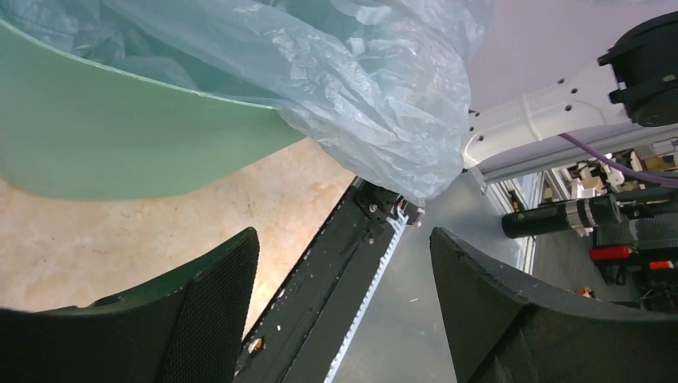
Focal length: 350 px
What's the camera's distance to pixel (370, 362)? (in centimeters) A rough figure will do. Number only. 49
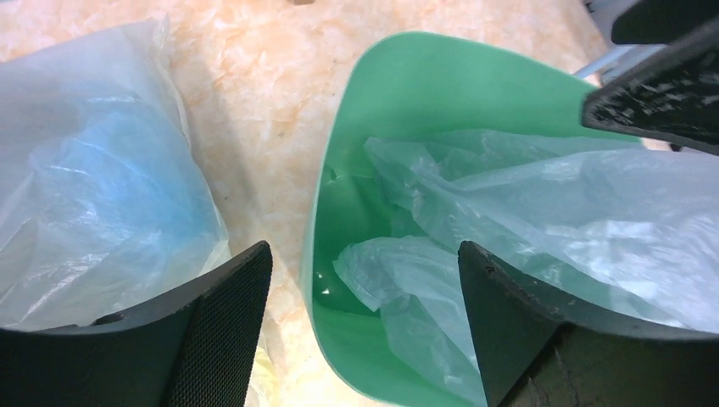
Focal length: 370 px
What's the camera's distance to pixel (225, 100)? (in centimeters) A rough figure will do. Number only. 44
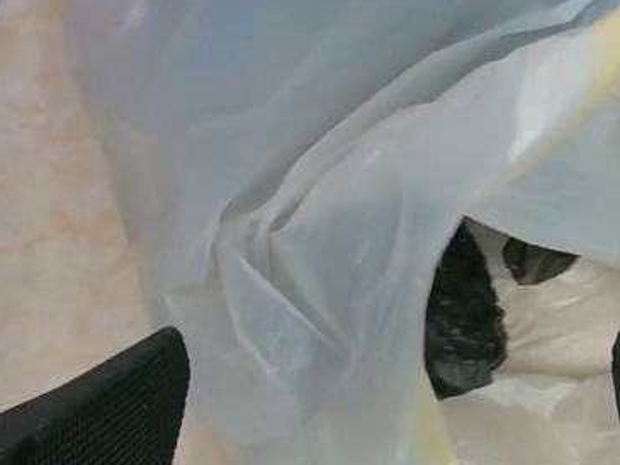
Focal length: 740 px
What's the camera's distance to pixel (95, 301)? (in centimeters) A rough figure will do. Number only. 45
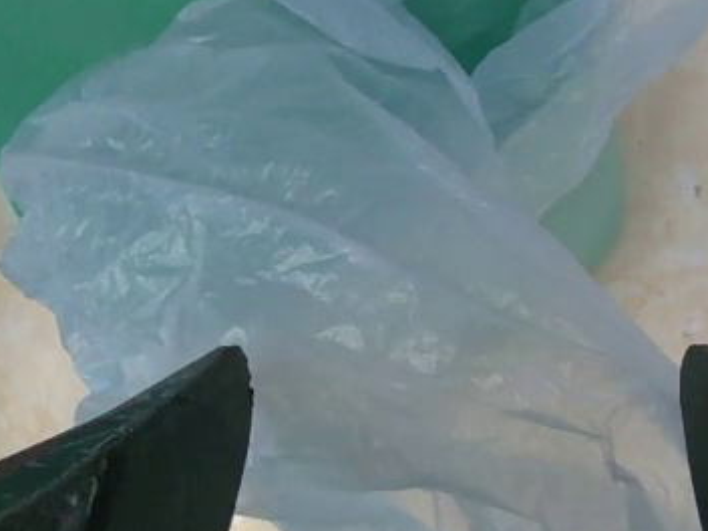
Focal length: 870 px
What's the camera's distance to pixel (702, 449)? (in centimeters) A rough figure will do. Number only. 13
